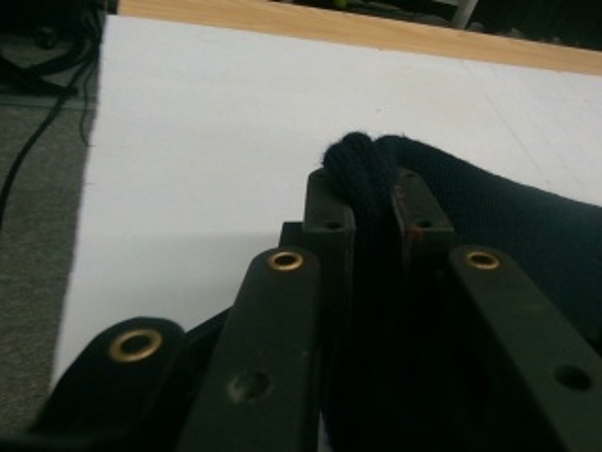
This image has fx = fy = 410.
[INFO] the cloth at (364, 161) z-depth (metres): 0.099
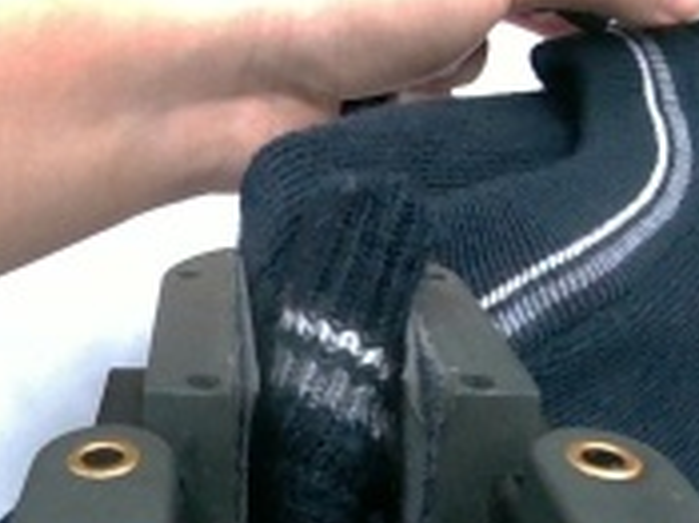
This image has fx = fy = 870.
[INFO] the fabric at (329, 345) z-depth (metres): 0.090
